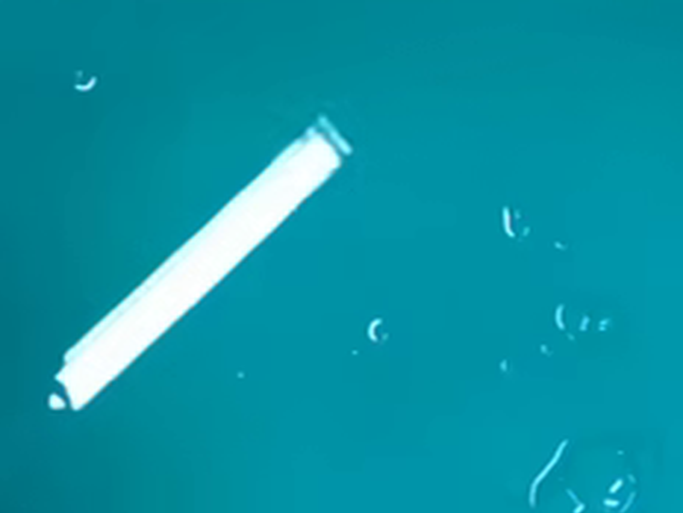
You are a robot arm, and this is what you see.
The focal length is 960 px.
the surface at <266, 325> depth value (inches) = 9
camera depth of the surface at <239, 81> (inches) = 10
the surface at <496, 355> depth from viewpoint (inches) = 10
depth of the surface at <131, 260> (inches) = 9
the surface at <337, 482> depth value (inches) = 10
